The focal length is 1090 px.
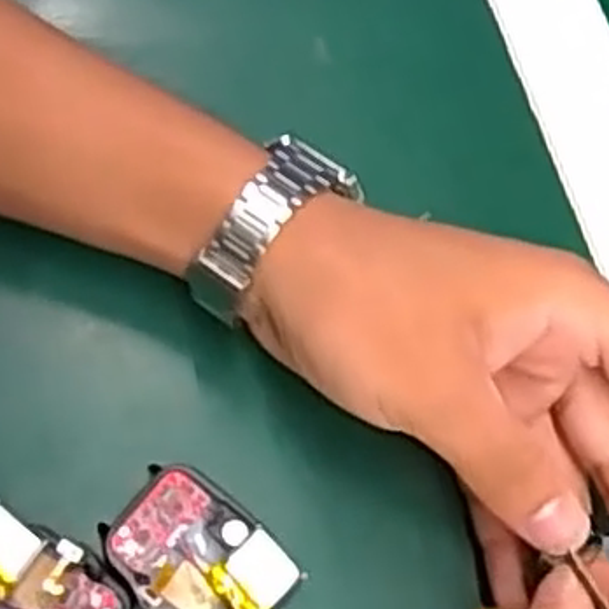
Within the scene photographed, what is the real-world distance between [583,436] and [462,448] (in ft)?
0.130

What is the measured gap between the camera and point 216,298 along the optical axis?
0.315 meters

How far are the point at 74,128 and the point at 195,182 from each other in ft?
0.126

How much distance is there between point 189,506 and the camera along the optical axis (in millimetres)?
320

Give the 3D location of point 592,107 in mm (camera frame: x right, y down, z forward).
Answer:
(119, -83, 464)

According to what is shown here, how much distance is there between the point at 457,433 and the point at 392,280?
0.136ft

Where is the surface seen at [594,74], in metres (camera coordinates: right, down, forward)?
(0.120, -0.097, 0.464)

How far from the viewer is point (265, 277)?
0.299 m

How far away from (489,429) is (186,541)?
9.5 cm

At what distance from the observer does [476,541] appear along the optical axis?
32.8 centimetres

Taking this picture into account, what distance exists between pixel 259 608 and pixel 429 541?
0.195ft

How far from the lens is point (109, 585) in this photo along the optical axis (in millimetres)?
306

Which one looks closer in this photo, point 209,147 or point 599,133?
point 209,147

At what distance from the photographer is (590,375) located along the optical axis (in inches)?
11.89

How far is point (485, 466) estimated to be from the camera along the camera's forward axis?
0.286 meters

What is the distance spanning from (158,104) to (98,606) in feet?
0.465

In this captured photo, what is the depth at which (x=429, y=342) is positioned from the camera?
277mm

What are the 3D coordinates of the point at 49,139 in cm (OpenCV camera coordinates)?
(-7.3, -4.7, 30.3)

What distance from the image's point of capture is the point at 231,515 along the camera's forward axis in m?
0.322
